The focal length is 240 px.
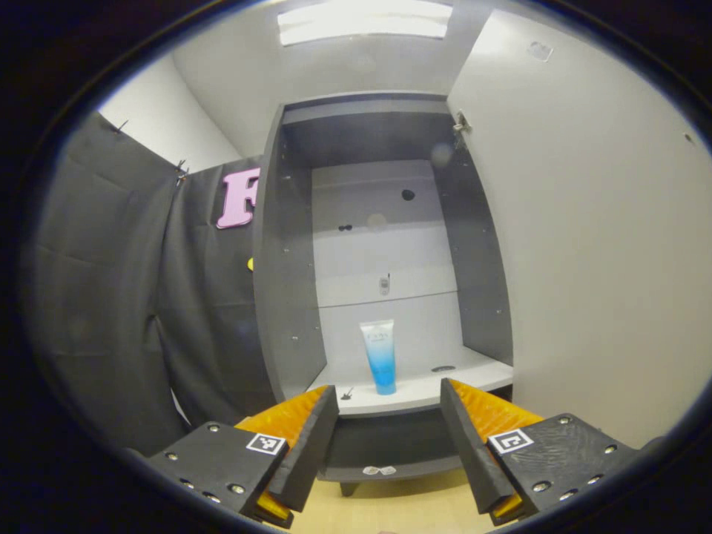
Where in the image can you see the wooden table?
(394, 503)

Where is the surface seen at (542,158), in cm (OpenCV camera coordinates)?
(21.8, -15.3, 19.1)

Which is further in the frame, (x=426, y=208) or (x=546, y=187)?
(x=426, y=208)

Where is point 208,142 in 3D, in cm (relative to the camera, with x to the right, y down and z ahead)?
(-161.8, -146.6, 180.3)

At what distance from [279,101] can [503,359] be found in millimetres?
2782

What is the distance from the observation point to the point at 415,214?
0.693m

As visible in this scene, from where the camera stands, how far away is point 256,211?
35.7 cm

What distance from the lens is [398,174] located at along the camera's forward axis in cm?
71.8

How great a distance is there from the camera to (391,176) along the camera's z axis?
0.718 meters

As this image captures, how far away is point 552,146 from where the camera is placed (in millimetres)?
166

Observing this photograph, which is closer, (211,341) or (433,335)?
(433,335)

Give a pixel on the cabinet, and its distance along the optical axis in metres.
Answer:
(374,245), 0.686 metres

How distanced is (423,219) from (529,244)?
451mm

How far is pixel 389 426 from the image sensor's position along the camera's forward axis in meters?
0.515

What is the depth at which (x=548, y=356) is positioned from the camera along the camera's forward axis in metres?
0.211

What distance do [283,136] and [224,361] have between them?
3.203 ft

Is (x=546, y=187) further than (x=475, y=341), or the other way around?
(x=475, y=341)

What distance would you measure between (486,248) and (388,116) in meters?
0.398

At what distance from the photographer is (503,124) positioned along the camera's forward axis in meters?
0.243
